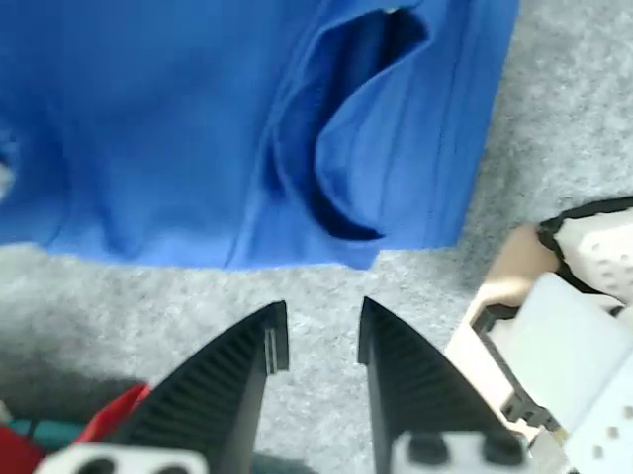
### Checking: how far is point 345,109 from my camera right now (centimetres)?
The depth is 15.6 cm.

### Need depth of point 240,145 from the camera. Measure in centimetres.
Estimated at 16.0 cm.

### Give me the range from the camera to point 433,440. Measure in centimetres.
7.6 cm.

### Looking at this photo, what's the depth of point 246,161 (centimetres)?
Around 16.2 cm.

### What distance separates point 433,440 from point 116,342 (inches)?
About 6.0 in apart.

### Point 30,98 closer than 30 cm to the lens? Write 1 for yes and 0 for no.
1

